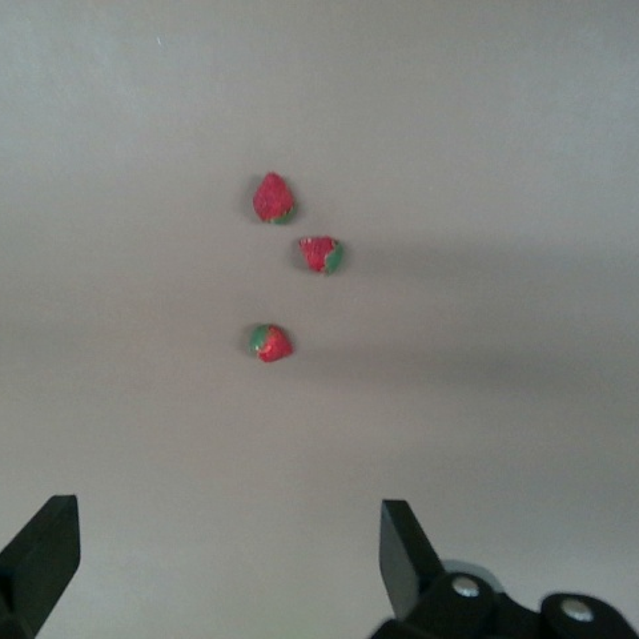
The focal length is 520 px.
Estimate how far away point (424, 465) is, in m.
0.501
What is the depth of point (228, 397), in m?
0.484
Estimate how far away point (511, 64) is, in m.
0.386
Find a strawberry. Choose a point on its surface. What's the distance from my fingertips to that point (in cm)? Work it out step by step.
Where the fingertips would meet: pixel (234, 509), depth ≈ 16.4 cm
Strawberry: pixel (272, 200), depth ≈ 40.4 cm
Forward = object depth − fingertip depth = 40.4 − 16.4 = 24.0 cm
Right of the fingertips ≈ 1.4 cm
Down from the fingertips ≈ -15.5 cm
Total distance = √(forward² + right² + down²) = √(24.0² + 1.4² + (-15.5)²) = 28.6 cm
